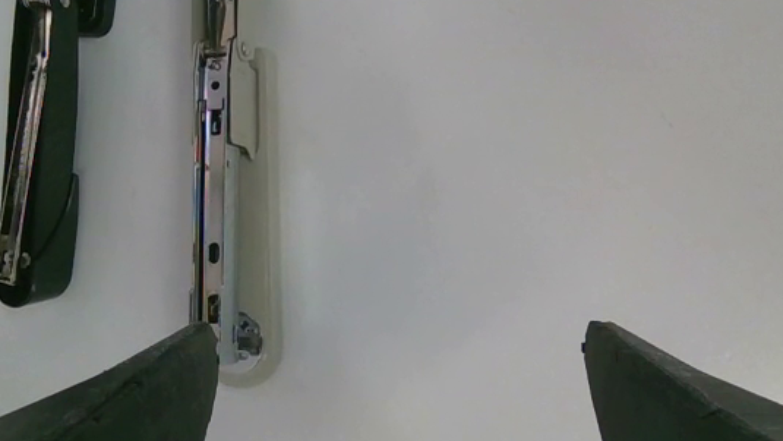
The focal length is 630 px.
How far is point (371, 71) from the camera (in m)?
0.277
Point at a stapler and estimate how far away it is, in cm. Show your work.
Position in the image: (233, 296)
Endpoints: (193, 146), (274, 146)
Size in the image = 274 - 193 = 81 px
Real size ≈ 3.7 cm
Depth = focal length · real size / size in the image = 630 · 3.7 / 81 = 28.8 cm
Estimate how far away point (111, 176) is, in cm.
31.0
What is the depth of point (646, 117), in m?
0.250
